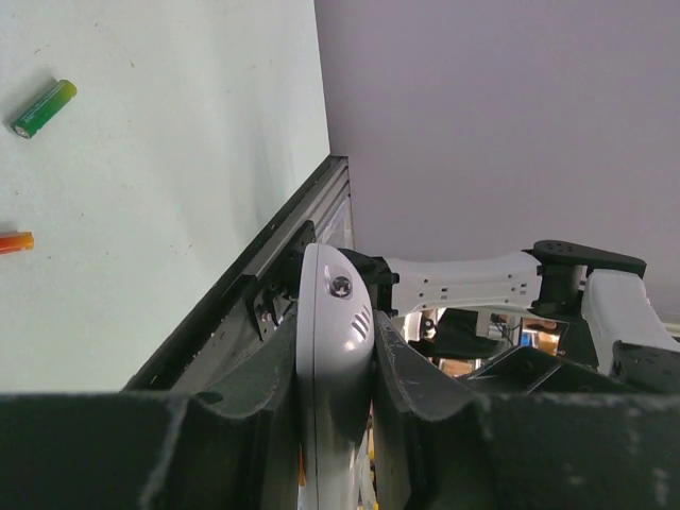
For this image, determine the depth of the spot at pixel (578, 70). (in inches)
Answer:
around 23.7 inches
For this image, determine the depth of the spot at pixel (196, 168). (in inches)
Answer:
around 14.8 inches
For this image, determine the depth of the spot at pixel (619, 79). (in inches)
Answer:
around 23.3 inches
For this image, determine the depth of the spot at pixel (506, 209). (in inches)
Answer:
around 29.7 inches
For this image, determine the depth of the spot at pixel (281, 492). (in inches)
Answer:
around 3.2 inches
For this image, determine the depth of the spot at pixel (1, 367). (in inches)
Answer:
around 9.1 inches
